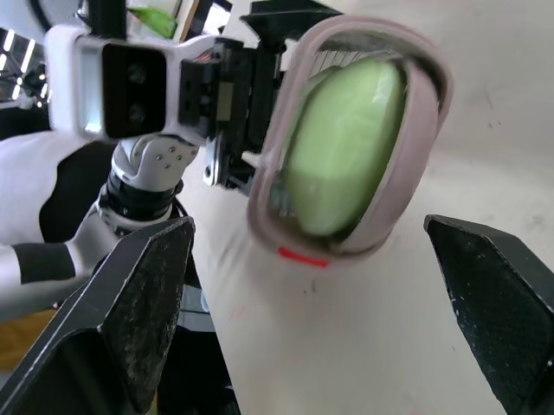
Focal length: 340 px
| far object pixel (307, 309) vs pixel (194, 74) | Pixel (307, 309). |
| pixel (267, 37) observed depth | 16 centimeters. |
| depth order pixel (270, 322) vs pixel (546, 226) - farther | Pixel (270, 322). |
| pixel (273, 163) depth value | 10 centimeters. |
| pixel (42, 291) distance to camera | 30 centimeters. |
